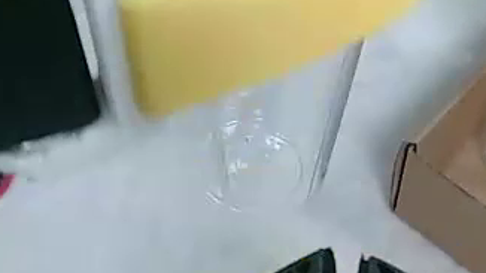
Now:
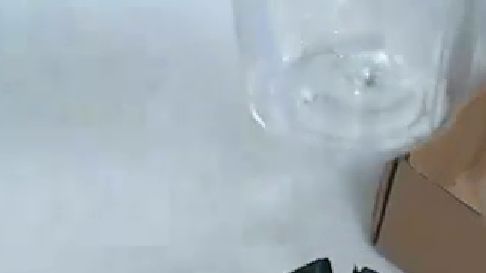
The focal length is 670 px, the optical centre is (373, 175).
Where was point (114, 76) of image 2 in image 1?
hidden
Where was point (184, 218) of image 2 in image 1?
[228, 193]
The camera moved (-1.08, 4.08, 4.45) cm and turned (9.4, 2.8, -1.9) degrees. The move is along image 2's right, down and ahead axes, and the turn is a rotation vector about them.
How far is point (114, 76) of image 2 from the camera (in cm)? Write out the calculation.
Same point in image 1: hidden, so can't triangulate
Depth ≈ 31.7 cm
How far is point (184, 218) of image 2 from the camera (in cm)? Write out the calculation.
Same point in image 1: (228, 193)
Lens distortion: small
Corrected for the turn = (228, 193) rotated by (-9.4, -2.8, 1.9) degrees = (188, 300)
Parallax in y = 300 - 218 = 82 px
Pixels from centre = 300 - 175 = 125 px
Depth = (focal length · move down - pixels from centre · move ahead) / parallax = (670 · 4.08 - 125 · 4.45) / 82 = (2733.6 - 556.25) / 82 = 2177.35 / 82 = 26.6 cm
